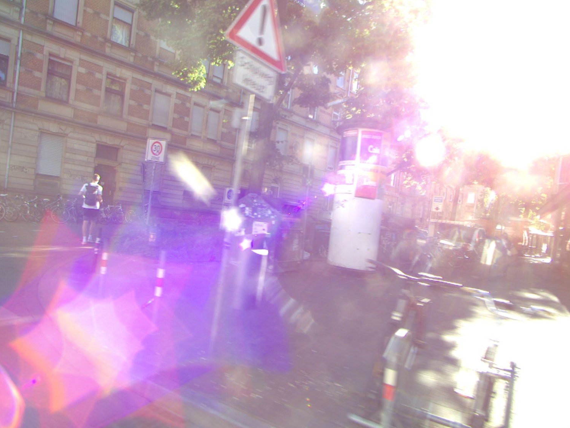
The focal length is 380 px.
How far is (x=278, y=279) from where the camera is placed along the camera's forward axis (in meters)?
8.36

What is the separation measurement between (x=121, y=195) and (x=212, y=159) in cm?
652

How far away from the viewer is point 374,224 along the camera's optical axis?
33.1ft

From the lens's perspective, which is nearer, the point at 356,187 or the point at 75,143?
the point at 356,187

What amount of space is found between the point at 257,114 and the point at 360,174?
661 cm

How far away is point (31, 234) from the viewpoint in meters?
11.3

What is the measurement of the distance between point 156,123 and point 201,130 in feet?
10.2

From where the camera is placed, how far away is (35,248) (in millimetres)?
9056

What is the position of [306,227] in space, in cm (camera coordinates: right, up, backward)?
(66, -39, -1159)

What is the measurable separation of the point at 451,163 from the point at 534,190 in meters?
19.7

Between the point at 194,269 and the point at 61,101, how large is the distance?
1550cm

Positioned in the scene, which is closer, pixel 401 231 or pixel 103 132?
pixel 401 231

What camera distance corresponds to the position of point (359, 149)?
10.0 meters

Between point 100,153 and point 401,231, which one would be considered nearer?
point 401,231

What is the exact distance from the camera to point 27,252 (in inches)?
335

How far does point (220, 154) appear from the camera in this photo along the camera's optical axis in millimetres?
25711

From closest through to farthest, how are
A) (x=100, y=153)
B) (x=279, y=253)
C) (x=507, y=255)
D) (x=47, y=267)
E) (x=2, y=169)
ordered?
(x=47, y=267) → (x=279, y=253) → (x=507, y=255) → (x=2, y=169) → (x=100, y=153)

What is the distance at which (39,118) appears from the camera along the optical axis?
18.1 metres

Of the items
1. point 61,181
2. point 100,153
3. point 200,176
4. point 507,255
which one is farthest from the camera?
point 200,176

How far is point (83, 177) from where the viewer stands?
19776 mm

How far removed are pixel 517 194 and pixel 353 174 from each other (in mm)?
30701

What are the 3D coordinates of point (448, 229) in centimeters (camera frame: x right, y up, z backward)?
(1052, -95, -2447)

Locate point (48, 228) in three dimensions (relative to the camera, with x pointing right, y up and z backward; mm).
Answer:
(-8533, -504, -13380)
